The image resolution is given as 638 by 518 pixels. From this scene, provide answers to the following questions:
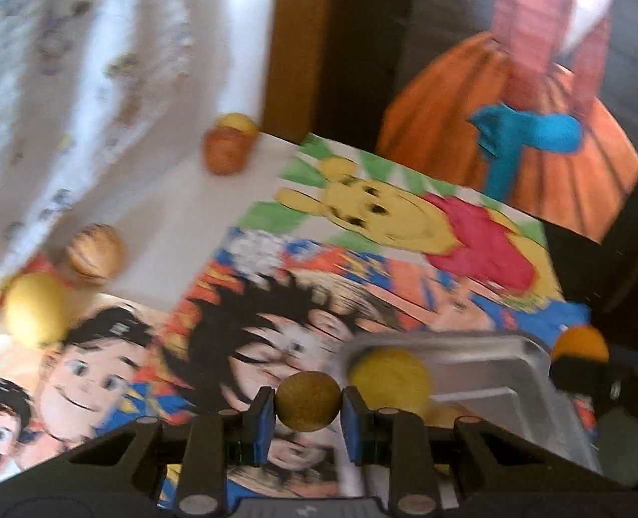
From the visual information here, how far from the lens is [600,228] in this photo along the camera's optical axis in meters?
0.712

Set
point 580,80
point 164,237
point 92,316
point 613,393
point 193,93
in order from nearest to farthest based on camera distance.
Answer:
point 613,393 → point 92,316 → point 164,237 → point 193,93 → point 580,80

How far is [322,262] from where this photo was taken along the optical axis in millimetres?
339

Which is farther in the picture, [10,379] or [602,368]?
[10,379]

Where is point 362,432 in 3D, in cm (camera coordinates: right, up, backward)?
(1.3, -4.9, -9.8)

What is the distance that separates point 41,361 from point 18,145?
16.1 cm

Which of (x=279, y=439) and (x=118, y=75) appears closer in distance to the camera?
(x=279, y=439)

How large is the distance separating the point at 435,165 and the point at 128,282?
0.646 metres

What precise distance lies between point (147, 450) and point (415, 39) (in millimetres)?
732

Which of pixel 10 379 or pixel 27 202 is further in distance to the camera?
pixel 27 202

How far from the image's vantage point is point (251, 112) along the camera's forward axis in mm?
532

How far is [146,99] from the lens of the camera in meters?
0.315

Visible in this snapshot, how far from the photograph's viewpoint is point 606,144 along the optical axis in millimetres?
596

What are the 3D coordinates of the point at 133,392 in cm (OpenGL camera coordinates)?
(-12.4, -8.6, -21.4)

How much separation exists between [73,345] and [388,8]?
0.704 metres

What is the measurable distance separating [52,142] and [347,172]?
0.365 metres

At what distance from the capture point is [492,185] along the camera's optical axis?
73.3 cm

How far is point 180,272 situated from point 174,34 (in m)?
0.249

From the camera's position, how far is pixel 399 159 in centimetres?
75.5

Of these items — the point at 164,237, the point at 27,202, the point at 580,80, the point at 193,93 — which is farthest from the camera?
the point at 580,80

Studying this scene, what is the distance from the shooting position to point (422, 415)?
20.1cm

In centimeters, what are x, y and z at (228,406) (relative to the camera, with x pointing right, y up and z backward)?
(-5.9, -9.5, -22.2)

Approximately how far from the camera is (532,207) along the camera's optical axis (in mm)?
735
